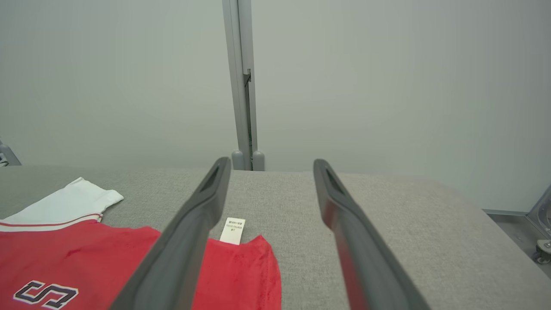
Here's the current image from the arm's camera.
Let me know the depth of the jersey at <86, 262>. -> approximately 22.5 cm
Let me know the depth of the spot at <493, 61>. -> approximately 48.3 cm
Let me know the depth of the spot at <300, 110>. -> approximately 60.7 cm
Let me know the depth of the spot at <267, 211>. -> approximately 31.1 cm
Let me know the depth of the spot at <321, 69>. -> approximately 54.1 cm
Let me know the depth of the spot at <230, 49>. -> approximately 54.0 cm
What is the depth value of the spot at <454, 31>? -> approximately 46.3 cm
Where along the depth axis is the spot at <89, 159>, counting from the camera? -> approximately 77.9 cm
